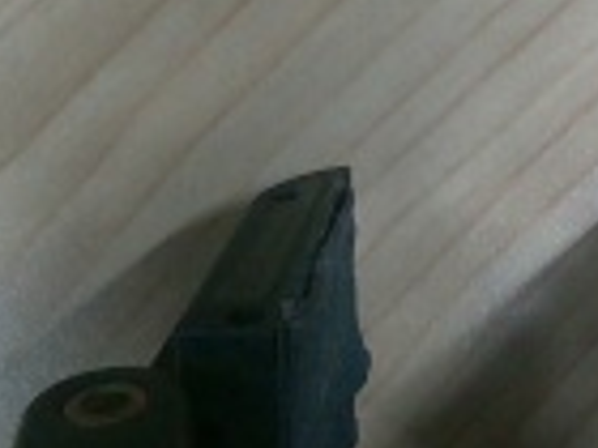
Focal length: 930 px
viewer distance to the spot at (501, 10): 0.112 m
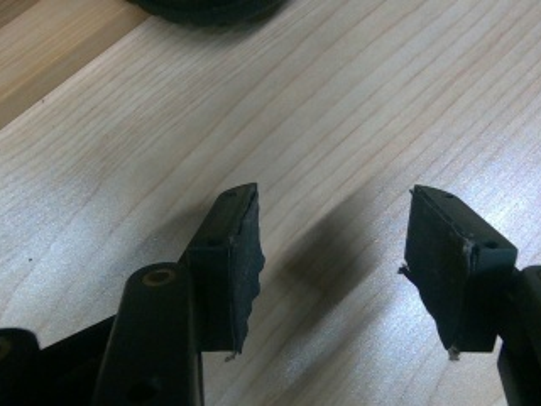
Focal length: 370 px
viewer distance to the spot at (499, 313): 0.069 m
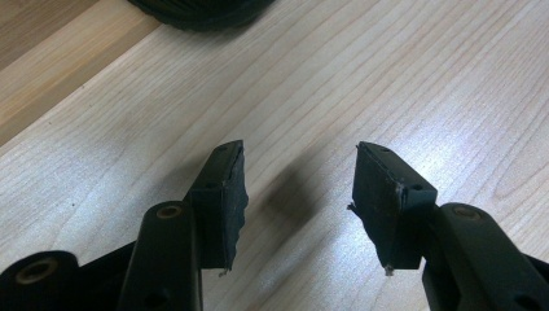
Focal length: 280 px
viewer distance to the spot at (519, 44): 0.145 m
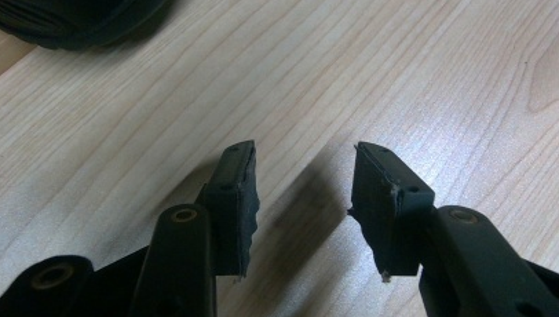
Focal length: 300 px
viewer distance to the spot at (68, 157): 0.111 m
